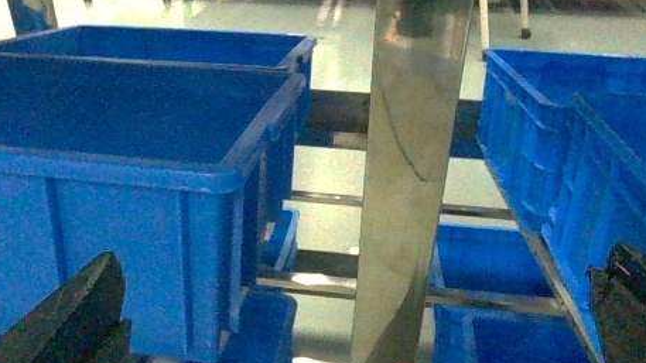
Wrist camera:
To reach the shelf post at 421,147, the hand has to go right.
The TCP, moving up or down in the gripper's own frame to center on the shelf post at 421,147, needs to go 0.064 m down.
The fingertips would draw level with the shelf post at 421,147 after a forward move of 0.148 m.
